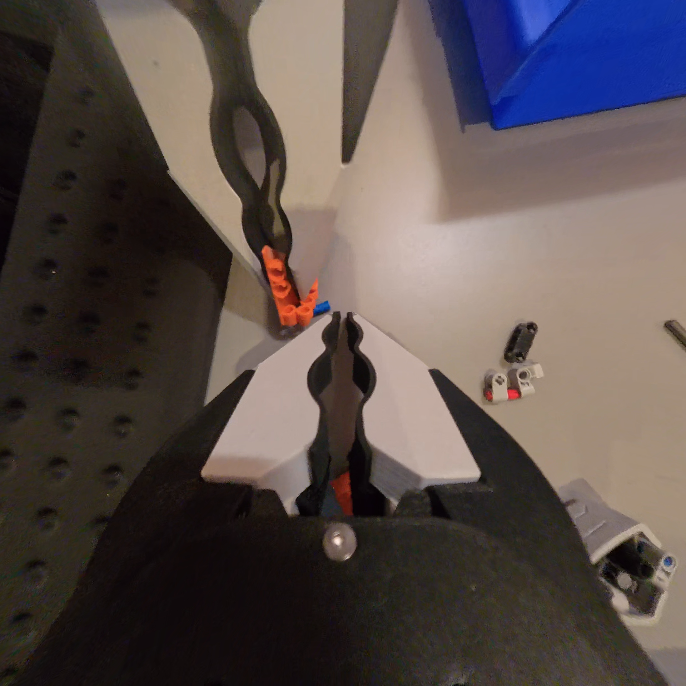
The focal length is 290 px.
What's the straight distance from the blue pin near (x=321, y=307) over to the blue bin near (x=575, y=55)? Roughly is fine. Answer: From the blue pin near (x=321, y=307) to the blue bin near (x=575, y=55) it is 6 inches.
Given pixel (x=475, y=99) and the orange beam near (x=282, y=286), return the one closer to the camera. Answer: Of the orange beam near (x=282, y=286) and pixel (x=475, y=99), the one nearer the lens is the orange beam near (x=282, y=286).
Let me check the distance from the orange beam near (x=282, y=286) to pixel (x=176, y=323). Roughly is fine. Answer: Straight-line distance, the orange beam near (x=282, y=286) to pixel (x=176, y=323): 2 inches.
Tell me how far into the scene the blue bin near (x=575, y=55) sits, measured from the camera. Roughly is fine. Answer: The blue bin near (x=575, y=55) has a depth from the camera of 5 inches.
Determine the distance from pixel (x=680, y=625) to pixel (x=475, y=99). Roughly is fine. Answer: Measured in 3D, the distance from pixel (x=680, y=625) to pixel (x=475, y=99) is 12 inches.
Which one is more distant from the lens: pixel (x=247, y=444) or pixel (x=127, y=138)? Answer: Comparing pixel (x=247, y=444) with pixel (x=127, y=138), the object at greater depth is pixel (x=127, y=138).
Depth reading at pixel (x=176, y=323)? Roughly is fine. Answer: The distance between the camera and pixel (x=176, y=323) comes out to 5 inches.
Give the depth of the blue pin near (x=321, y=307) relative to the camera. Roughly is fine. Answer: The distance between the camera and the blue pin near (x=321, y=307) comes out to 6 inches.
